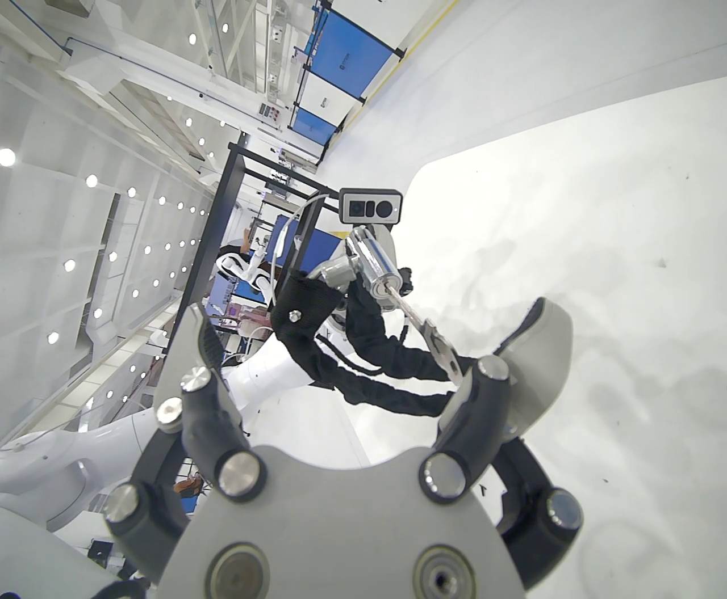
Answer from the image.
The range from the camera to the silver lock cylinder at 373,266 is 15 cm.
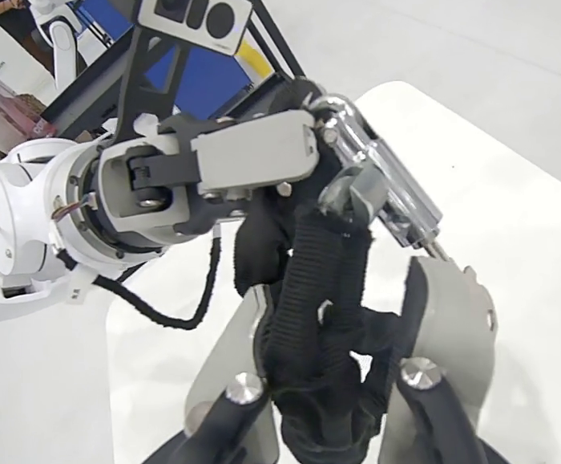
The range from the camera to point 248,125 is 14 cm.
